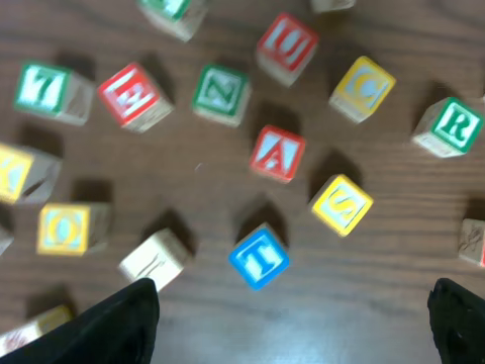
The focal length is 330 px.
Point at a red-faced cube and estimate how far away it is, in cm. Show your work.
Position in the image: (279, 151)
Edges: (269, 176), (285, 132)
Span in the image = sqrt((285 - 269)^2 + (176 - 132)^2) = 47 px
Physical span: about 3.0 cm
Depth = focal length * physical span / span in the image = 330 * 3.0 / 47 = 21.1 cm
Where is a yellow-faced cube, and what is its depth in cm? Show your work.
Position in the image: (342, 205)
Edges: (323, 189), (360, 220)
Span in the image = sqrt((360 - 323)^2 + (220 - 189)^2) = 48 px
Physical span: about 3.2 cm
Depth = focal length * physical span / span in the image = 330 * 3.2 / 48 = 22.0 cm
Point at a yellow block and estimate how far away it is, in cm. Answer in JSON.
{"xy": [4, 163], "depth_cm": 20.6}
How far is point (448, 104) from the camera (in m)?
0.221
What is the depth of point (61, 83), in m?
0.209
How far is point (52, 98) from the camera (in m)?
0.208
